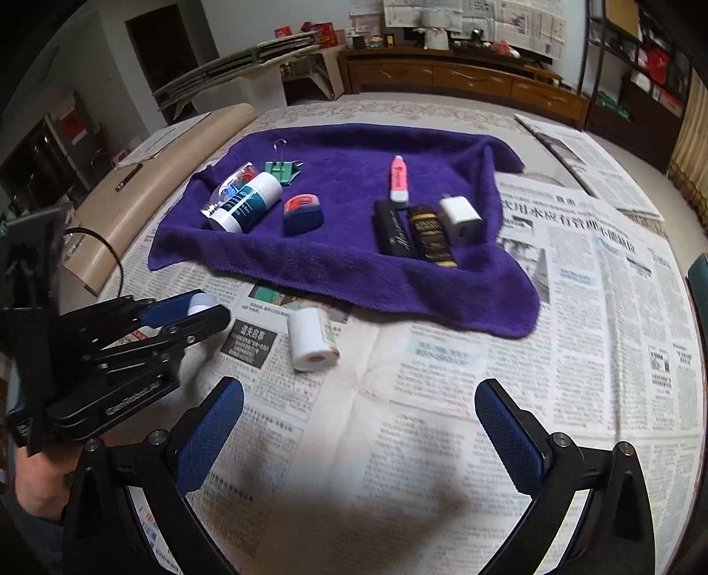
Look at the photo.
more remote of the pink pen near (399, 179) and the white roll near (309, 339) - The pink pen.
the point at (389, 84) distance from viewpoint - 149.2 cm.
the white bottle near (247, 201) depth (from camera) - 22.7 cm.
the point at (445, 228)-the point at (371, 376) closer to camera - The point at (371, 376).
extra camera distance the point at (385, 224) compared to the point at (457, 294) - 4.6 cm.
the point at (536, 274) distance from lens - 18.7 cm.
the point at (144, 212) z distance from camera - 31.0 cm.
